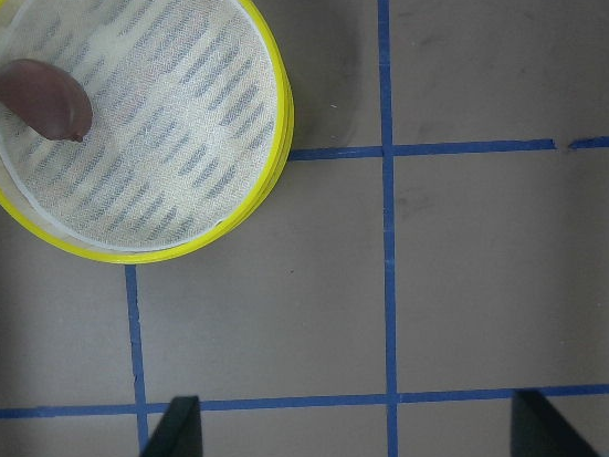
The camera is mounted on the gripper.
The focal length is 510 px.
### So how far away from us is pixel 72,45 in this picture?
about 371 mm

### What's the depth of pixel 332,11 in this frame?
about 442 mm

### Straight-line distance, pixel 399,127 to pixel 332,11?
about 118 mm

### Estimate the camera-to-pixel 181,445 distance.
about 128 mm

